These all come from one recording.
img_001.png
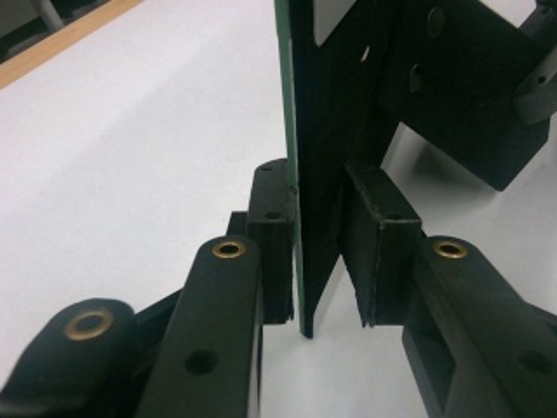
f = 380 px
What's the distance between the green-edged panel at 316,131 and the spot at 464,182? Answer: About 5.6 inches
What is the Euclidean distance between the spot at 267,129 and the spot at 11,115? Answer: About 8.1 inches
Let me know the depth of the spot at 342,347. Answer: About 6.0 inches
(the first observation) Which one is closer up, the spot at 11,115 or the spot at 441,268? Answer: The spot at 441,268
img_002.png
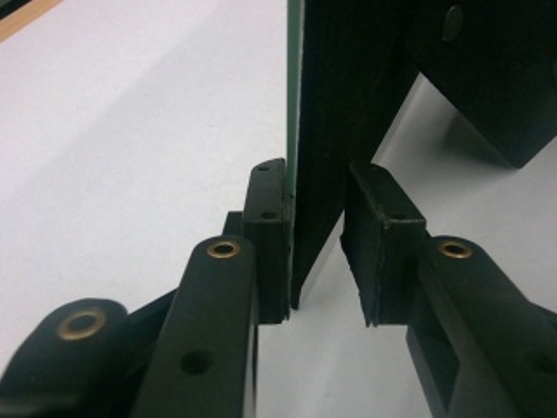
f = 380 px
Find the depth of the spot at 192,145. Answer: About 8.3 inches
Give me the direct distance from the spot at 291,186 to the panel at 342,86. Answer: About 1.1 inches
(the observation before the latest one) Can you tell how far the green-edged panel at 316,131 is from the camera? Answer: About 3.5 inches
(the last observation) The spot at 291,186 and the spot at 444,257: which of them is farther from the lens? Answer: The spot at 291,186
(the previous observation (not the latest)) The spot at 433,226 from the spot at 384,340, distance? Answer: About 2.5 inches
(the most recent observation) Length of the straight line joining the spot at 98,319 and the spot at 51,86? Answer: About 10.4 inches
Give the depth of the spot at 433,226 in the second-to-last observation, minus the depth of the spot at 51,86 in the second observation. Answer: -3.4 inches
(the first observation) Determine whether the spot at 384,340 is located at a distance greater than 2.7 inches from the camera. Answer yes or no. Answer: Yes
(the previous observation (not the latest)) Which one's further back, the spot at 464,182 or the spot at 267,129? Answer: The spot at 267,129
